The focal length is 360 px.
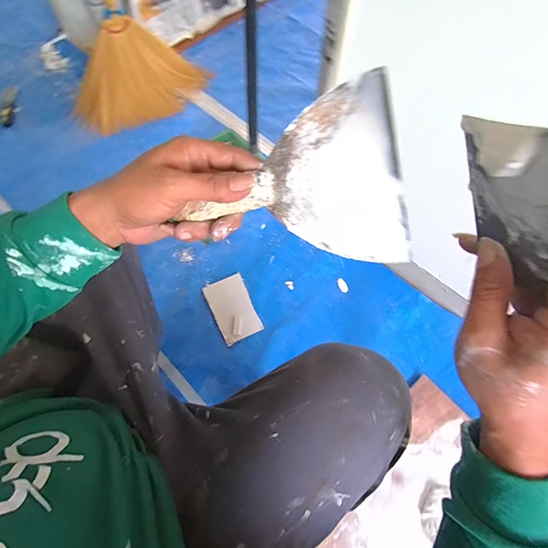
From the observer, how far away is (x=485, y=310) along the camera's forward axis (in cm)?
22.4

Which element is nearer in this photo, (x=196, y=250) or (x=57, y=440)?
(x=57, y=440)

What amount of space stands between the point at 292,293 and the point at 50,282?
2.165 ft

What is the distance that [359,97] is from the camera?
0.272 m

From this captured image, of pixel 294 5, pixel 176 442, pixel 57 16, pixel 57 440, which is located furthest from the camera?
pixel 294 5

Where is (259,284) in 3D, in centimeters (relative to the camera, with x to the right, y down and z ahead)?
(-3.8, 2.7, 93.5)

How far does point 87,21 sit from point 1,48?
0.412 metres

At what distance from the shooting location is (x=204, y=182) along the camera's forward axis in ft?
0.896

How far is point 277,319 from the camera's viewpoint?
2.923 ft

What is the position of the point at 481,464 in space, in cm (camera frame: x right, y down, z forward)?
(14.6, 13.4, 25.2)

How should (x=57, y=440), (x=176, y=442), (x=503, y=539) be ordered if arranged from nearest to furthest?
(x=503, y=539) < (x=57, y=440) < (x=176, y=442)

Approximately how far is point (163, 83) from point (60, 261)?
126.1 cm

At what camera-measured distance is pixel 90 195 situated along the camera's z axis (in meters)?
0.286

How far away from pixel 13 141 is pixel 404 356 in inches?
51.93

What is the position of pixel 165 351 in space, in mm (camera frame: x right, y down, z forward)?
(-253, 182, 835)

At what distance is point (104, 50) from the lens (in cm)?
109.7

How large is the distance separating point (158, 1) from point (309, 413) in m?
1.326

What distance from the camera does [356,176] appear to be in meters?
0.272

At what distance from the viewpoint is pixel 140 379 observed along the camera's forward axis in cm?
43.4

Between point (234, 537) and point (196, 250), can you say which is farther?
point (196, 250)

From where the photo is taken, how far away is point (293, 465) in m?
0.305

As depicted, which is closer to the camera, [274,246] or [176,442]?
[176,442]

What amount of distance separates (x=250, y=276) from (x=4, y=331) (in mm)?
658
